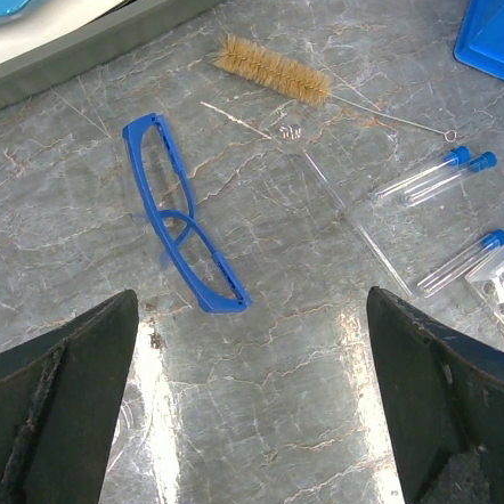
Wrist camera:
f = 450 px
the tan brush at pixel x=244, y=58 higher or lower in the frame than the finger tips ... higher
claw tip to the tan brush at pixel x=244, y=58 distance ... 25 cm
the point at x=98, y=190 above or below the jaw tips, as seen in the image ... above
